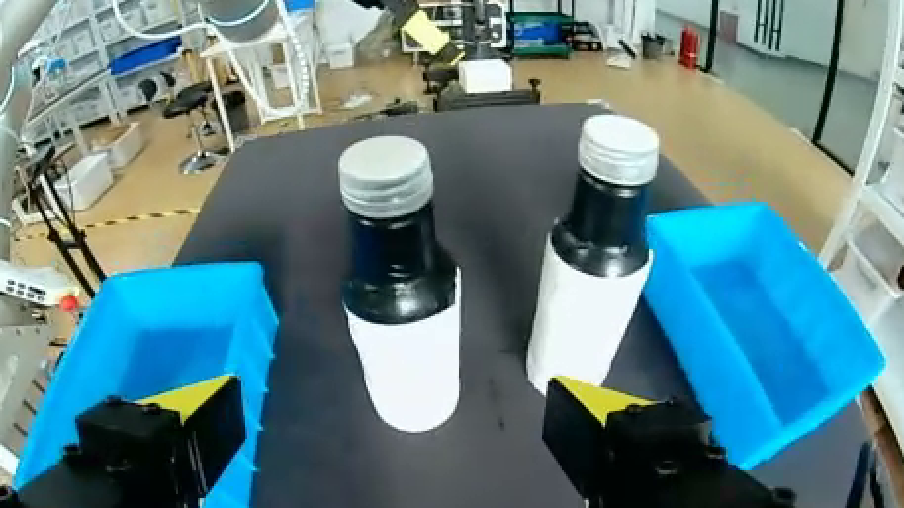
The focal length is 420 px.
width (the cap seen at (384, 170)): 3.7 cm
